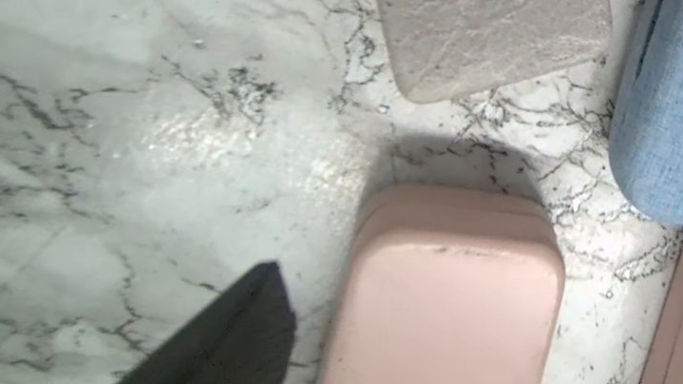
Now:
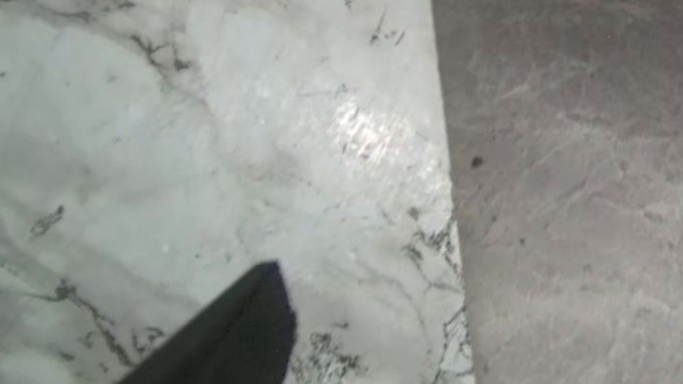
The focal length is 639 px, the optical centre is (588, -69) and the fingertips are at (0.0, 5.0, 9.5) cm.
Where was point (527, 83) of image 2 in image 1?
out of view
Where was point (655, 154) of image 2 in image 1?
out of view
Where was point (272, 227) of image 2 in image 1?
out of view
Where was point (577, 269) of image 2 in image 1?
out of view
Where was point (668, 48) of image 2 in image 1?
out of view
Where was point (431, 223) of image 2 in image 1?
out of view
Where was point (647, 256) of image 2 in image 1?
out of view
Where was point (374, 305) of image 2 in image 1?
[283, 35]
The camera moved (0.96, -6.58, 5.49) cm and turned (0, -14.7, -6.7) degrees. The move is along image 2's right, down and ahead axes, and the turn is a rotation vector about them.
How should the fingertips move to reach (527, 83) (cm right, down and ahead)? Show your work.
Same point in image 1: out of view, so can't triangulate
Estimated depth ≈ 11.8 cm
Right of the camera ≈ -1.1 cm
Down from the camera ≈ 2.6 cm
From the fingertips = (right, down, depth) − fingertips = (-1.1, 2.6, 11.8) − (0.0, 5.0, 9.5) = (-1.1, -2.4, 2.3) cm
Would the fingertips close on that exact spot? no
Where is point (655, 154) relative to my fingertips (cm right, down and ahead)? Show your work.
Same point in image 1: out of view, so can't triangulate
Estimated depth ≈ 12.0 cm
Right of the camera ≈ 1.3 cm
Down from the camera ≈ 3.9 cm
From the fingertips = (right, down, depth) − fingertips = (1.3, 3.9, 12.0) − (0.0, 5.0, 9.5) = (1.3, -1.1, 2.5) cm
Would the fingertips close on that exact spot? no
